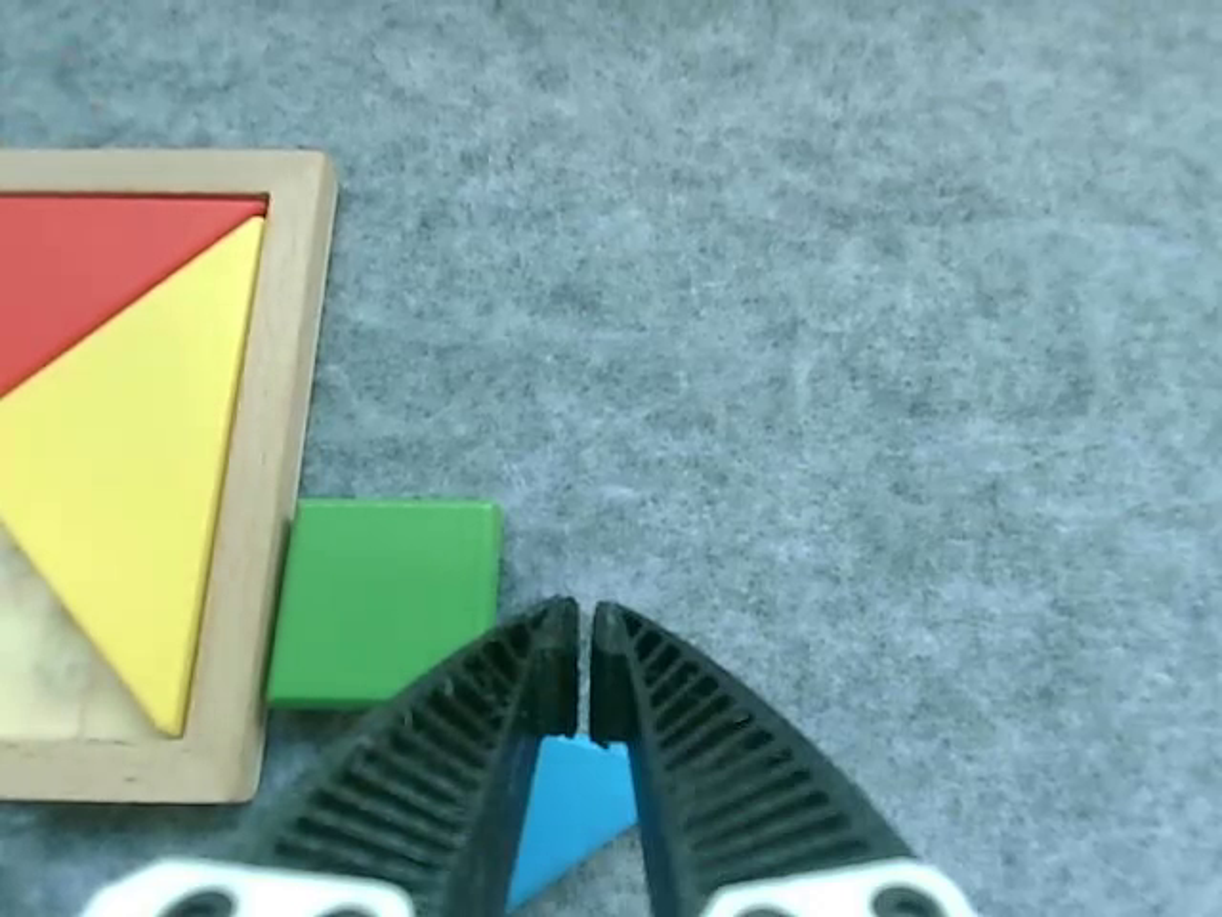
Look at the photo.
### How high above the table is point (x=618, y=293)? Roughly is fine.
0 millimetres.

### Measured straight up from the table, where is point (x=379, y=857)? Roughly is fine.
67 millimetres.

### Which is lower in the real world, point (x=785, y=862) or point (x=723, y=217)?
Point (x=723, y=217).

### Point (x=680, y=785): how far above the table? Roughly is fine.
60 millimetres.

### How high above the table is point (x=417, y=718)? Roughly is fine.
53 millimetres.

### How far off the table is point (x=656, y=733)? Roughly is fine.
53 millimetres.

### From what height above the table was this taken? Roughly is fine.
153 millimetres.

